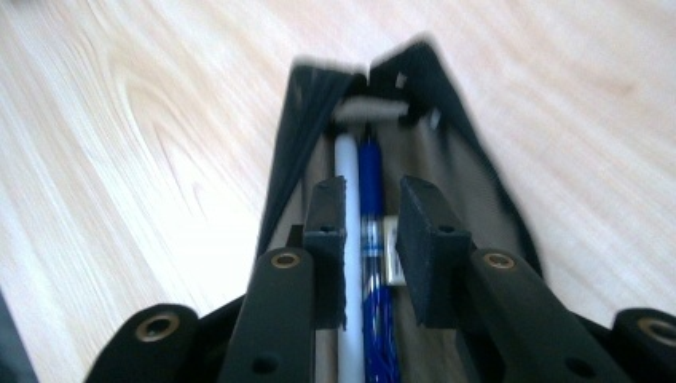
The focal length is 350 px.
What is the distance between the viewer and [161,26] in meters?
0.24

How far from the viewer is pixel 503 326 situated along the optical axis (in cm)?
5.5

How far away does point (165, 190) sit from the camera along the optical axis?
0.672 ft

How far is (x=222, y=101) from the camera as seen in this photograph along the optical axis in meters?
0.22

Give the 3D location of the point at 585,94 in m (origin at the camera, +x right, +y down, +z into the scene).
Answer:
(0.139, -0.054, 0.192)

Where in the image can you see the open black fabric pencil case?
[469,182]

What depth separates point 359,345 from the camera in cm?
16.5

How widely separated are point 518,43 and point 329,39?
4.52 inches

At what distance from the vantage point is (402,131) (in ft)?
0.65

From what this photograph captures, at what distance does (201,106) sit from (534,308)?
0.695 feet

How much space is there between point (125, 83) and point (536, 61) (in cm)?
25.9

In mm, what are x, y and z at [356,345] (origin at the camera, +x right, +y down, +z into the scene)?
(9, 73, 164)

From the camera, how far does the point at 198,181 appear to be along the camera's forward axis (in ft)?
0.67

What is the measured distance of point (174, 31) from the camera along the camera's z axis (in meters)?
0.24

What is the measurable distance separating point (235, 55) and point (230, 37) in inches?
0.58

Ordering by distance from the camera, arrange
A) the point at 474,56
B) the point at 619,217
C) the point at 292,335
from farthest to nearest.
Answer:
the point at 474,56 → the point at 619,217 → the point at 292,335

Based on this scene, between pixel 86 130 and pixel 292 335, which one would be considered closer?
pixel 292 335

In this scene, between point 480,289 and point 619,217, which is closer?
point 480,289
